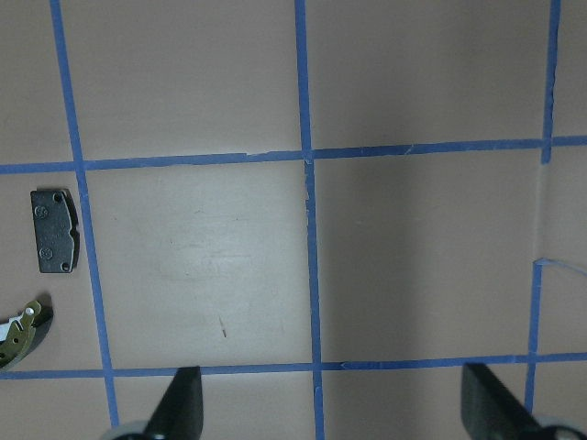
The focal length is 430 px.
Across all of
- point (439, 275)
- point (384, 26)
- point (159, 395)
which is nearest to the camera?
point (384, 26)

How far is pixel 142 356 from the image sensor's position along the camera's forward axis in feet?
1.60

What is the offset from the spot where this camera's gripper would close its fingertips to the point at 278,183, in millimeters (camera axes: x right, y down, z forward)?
(-31, -97, 285)

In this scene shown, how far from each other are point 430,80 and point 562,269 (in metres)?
0.25

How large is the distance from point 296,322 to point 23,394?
0.34 meters

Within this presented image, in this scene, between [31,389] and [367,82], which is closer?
[367,82]

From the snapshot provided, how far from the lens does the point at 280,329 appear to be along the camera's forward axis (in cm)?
47.7

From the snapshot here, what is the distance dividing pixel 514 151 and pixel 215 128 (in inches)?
12.00

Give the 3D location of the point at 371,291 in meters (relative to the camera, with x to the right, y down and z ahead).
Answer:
(0.083, 0.076, 0.465)

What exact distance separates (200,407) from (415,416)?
16.64 inches

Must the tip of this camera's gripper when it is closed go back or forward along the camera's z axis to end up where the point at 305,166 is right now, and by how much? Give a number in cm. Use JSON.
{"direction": "forward", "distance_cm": 28.1}

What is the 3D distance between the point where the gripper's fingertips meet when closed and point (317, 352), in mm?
334

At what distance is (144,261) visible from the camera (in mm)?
465

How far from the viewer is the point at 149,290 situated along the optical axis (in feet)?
1.55

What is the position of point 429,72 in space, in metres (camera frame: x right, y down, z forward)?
(0.132, -0.147, 0.420)

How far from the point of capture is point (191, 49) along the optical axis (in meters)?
0.42

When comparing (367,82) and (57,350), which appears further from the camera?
(57,350)

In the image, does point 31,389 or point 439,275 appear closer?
point 439,275

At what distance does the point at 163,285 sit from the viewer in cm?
47.0

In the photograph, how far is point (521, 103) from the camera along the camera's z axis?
42.3 cm

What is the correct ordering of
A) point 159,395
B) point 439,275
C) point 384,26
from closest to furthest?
point 384,26, point 439,275, point 159,395

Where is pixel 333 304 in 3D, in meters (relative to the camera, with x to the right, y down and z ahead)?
(0.041, 0.092, 0.470)

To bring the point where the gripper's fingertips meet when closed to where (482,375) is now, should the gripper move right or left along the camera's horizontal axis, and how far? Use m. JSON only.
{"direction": "right", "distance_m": 0.046}

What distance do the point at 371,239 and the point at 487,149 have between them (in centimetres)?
14.8

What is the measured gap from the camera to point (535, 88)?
16.53 inches

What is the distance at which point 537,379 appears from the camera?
48.0 centimetres

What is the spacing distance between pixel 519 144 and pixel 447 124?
77 millimetres
